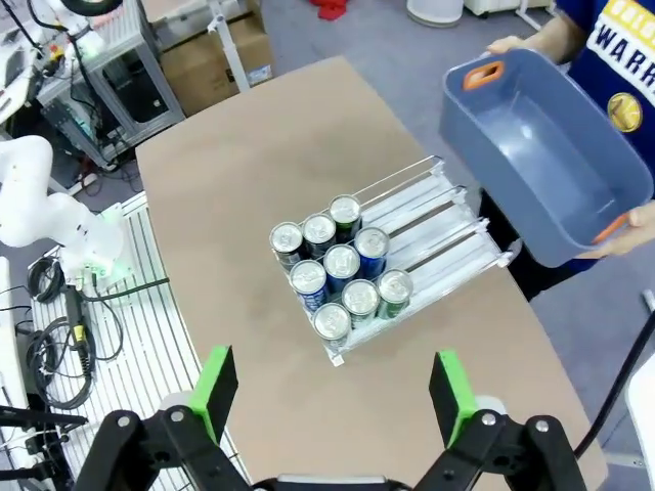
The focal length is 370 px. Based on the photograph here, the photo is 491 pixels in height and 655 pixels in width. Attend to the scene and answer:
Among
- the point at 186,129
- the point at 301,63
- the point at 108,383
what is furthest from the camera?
the point at 301,63

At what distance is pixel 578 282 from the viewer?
1.382m

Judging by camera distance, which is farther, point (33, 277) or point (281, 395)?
point (33, 277)

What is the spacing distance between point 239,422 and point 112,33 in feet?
6.304

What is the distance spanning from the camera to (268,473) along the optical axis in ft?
1.922

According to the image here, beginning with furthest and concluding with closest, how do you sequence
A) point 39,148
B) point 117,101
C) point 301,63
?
point 301,63
point 117,101
point 39,148

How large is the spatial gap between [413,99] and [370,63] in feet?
1.366

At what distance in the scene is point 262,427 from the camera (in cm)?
62.0

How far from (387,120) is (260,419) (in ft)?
2.227

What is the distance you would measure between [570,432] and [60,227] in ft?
3.577

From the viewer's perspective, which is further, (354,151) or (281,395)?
(354,151)

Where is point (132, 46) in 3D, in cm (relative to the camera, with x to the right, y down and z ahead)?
(-88.7, -100.9, 144.6)

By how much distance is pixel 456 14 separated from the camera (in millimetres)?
2080

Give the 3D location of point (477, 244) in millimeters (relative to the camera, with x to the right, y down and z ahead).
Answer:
(296, -20, 644)

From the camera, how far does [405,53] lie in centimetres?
207.9

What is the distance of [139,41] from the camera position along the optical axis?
4.727ft

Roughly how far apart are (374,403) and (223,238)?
0.447 metres

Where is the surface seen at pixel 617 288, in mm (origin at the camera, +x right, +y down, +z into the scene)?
(1384, 152, 1315)

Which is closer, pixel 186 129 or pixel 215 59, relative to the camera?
pixel 186 129

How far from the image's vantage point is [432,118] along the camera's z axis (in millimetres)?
1858

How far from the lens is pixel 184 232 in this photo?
0.797m

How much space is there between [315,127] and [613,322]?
151.9cm

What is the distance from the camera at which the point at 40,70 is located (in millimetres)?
1381
